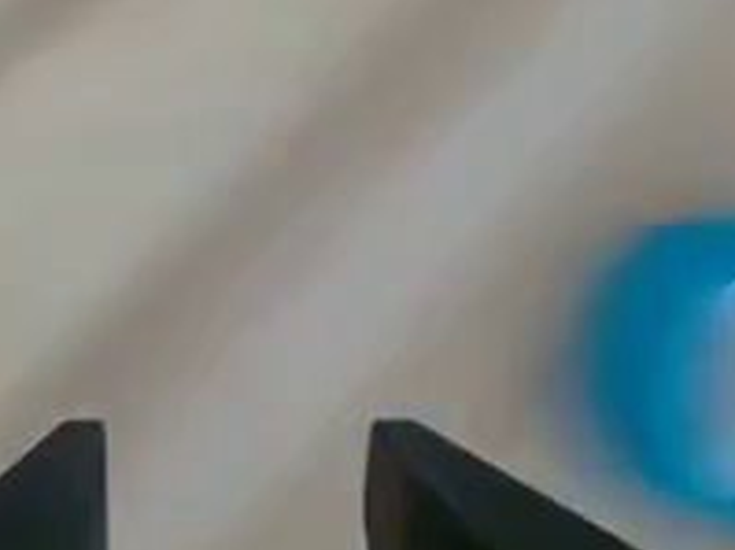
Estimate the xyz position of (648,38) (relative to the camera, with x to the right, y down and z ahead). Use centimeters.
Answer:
(5.4, -4.8, 25.5)

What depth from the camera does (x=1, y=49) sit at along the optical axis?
0.186m

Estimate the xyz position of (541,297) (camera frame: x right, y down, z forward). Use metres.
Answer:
(0.032, 0.004, 0.244)

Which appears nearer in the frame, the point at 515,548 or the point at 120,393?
the point at 515,548

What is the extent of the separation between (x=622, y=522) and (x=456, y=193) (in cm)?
7.8

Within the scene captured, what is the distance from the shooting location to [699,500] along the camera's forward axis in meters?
0.236

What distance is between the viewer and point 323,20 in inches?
8.52

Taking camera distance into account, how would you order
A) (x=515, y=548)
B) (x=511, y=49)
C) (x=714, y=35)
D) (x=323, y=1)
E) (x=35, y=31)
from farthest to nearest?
(x=714, y=35)
(x=511, y=49)
(x=323, y=1)
(x=35, y=31)
(x=515, y=548)

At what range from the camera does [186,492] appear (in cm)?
20.7

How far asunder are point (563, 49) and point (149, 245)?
0.308 ft

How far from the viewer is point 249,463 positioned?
0.699ft

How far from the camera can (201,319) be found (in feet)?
0.678

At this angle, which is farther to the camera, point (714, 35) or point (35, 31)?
point (714, 35)

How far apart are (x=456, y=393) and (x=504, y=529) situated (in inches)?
5.91

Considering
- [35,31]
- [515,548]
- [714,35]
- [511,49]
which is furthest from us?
[714,35]

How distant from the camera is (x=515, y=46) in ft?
0.782

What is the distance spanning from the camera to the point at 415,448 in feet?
0.331

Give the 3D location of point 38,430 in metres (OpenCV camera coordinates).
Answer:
(-0.054, 0.026, 0.193)

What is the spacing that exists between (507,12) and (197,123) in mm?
68

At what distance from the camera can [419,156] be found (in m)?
0.228

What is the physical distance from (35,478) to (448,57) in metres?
0.158

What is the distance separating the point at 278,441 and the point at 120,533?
0.109 ft
